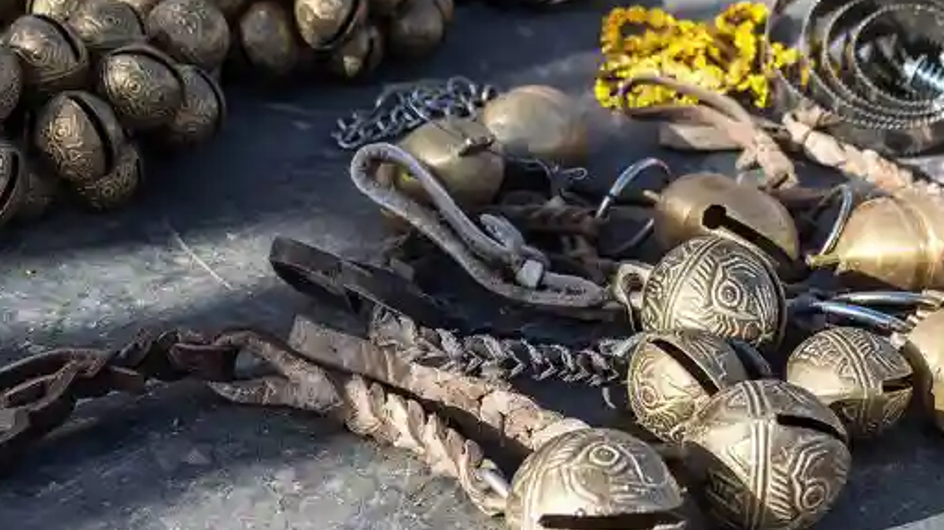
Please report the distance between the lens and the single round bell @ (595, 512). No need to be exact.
56 cm
